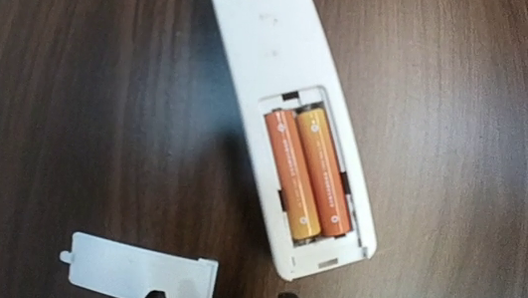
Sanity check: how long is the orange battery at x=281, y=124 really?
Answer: around 4.2 cm
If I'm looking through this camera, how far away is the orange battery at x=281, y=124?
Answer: around 10.7 cm
